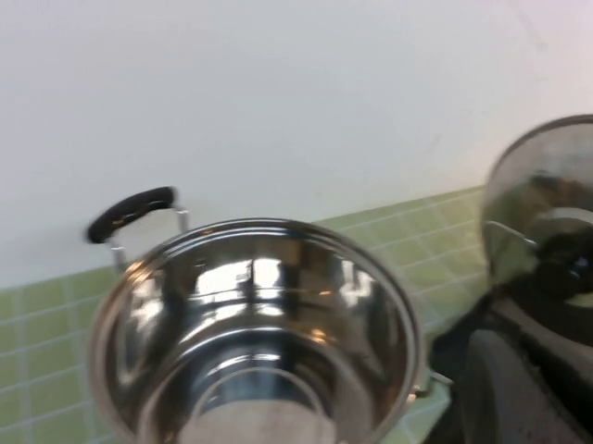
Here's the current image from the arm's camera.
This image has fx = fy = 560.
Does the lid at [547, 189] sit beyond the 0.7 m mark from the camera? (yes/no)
no
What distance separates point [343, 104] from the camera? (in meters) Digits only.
0.582
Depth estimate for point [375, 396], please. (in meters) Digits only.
0.457
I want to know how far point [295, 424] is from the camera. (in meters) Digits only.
0.475
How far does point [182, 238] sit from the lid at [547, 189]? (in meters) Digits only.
0.301
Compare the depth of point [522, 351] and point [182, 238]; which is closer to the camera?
point [522, 351]
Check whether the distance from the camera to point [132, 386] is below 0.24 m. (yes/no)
no
